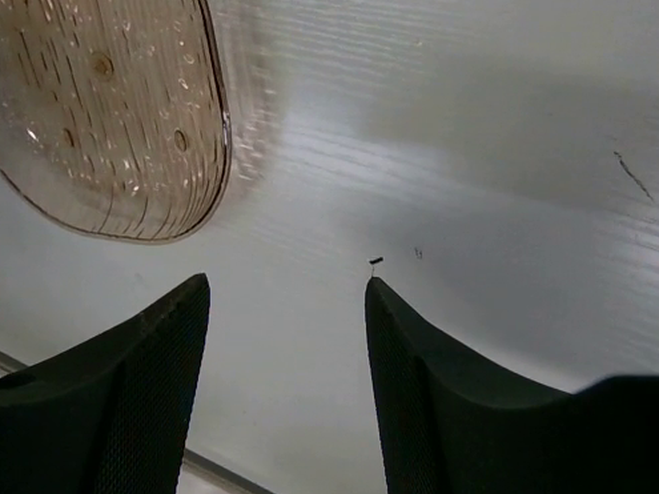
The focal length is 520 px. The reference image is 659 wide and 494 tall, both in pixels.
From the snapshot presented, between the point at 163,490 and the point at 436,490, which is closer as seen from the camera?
the point at 436,490

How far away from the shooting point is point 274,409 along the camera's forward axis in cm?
27.4

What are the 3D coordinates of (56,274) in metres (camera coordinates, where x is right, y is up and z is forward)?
(-0.157, -0.016, 0.293)

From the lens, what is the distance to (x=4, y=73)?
0.752ft

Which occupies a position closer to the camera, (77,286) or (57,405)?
(57,405)

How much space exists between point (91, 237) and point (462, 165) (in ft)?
0.629

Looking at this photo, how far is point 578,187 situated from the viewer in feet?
0.524

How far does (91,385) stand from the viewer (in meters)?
0.073

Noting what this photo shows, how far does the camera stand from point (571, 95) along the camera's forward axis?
0.484 ft

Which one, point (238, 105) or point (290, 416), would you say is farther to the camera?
point (290, 416)

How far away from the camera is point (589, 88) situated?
14.5 cm

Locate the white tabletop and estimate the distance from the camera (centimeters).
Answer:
(494, 104), 15.7 centimeters

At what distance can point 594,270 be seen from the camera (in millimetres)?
171

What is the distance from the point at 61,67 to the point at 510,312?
207mm

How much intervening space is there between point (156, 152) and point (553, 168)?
0.153 meters

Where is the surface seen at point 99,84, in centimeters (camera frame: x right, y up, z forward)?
(-9.6, 6.8, 21.1)

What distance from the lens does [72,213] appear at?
10.24 inches

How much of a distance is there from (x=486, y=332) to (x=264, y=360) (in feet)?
0.361

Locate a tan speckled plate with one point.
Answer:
(83, 64)
